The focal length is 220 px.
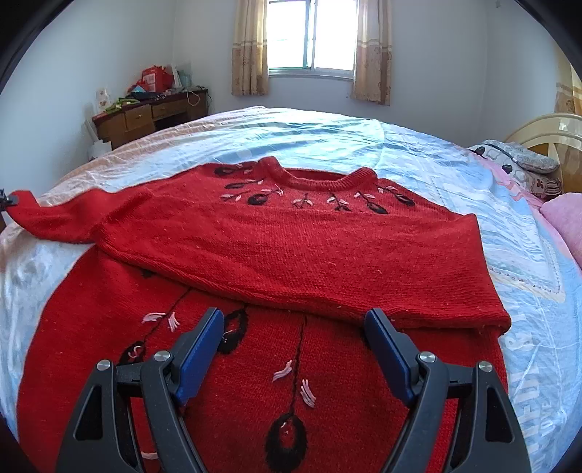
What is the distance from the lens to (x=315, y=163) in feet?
1.13

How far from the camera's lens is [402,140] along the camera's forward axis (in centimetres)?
61.4

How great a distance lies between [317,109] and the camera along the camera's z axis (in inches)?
70.11

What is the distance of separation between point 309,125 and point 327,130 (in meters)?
0.10

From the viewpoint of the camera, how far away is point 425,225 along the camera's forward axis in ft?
0.65

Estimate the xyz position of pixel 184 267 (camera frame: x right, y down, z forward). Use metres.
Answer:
(-0.075, 0.012, 0.141)

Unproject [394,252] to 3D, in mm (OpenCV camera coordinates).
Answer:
(79, 1, 162)

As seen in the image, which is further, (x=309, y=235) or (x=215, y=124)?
(x=215, y=124)

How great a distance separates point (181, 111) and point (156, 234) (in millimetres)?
2240

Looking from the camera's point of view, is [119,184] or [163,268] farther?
[119,184]

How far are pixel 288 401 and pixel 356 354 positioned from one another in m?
0.04

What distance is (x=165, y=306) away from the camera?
4.85 inches

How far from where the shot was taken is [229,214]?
0.20 metres

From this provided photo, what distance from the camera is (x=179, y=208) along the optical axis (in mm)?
210

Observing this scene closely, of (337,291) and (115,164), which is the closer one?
(337,291)

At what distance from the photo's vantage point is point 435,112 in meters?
1.38

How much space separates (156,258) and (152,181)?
8.42 inches

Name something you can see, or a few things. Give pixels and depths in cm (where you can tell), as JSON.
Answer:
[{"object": "red knitted sweater", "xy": [291, 236], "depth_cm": 17.6}, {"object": "curtained window", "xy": [313, 36]}, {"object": "bed", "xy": [436, 152], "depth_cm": 55.2}]
